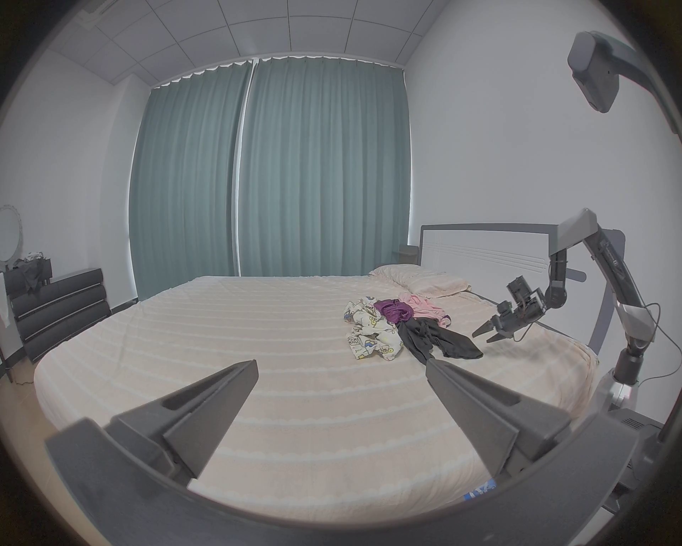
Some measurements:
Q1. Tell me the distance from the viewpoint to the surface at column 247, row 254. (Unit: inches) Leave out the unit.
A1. 68.0

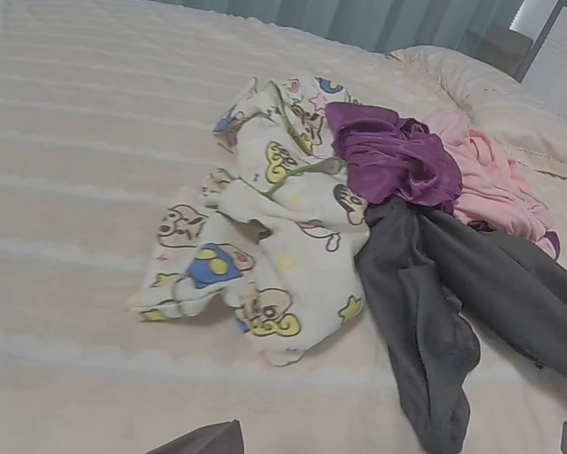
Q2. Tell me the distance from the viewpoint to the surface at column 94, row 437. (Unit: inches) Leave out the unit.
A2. 6.7

